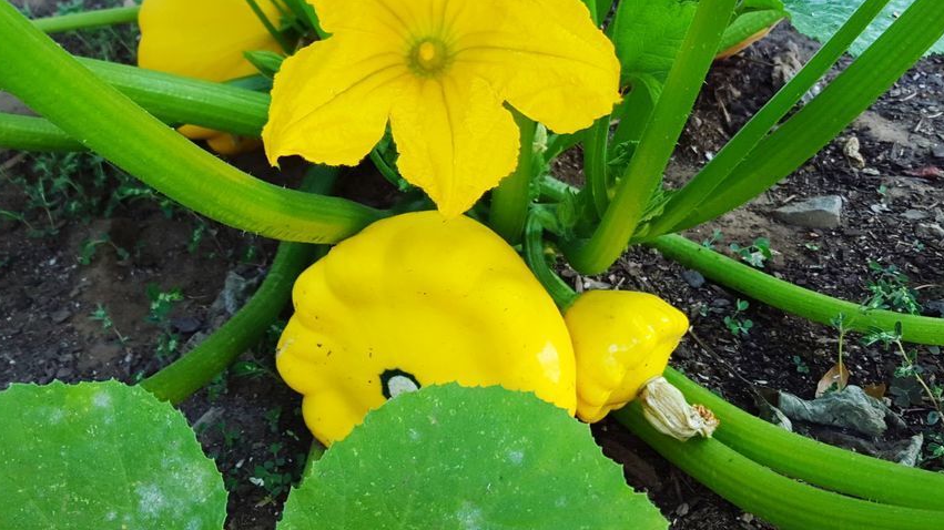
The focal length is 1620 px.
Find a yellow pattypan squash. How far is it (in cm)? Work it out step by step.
Pixel: (420, 320)
Endpoints: (281, 337), (554, 308)
Size in the image = sqrt((554 - 281)^2 + (337 - 308)^2) = 275 px
Actual size ≈ 11.4 cm
Depth = focal length * actual size / size in the image = 1620 * 11.4 / 275 = 67.2 cm
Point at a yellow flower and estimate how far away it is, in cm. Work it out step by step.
Pixel: (436, 46)
Endpoints: (291, 58), (611, 51)
Size in the image = sqrt((611 - 291)^2 + (58 - 51)^2) = 320 px
Actual size ≈ 11.9 cm
Depth = focal length * actual size / size in the image = 1620 * 11.9 / 320 = 60.2 cm
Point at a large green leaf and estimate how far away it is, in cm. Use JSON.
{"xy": [56, 466], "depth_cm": 52.1}
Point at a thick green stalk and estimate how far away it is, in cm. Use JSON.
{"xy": [858, 81], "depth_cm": 60.9}
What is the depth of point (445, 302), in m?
0.67
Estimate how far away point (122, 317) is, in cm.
80.4
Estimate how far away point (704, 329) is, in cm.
76.5
